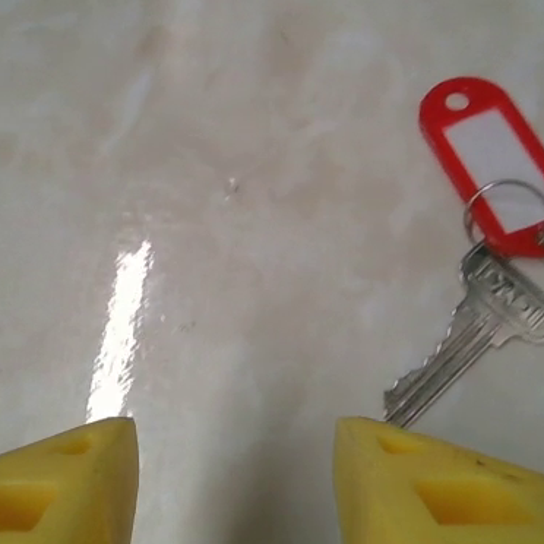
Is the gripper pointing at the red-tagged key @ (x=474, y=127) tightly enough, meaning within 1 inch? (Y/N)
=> N
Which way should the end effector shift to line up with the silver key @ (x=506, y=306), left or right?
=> right
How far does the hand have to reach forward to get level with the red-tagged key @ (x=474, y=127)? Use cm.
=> 7 centimeters
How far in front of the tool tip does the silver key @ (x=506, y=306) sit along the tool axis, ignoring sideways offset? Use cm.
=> 4 centimeters
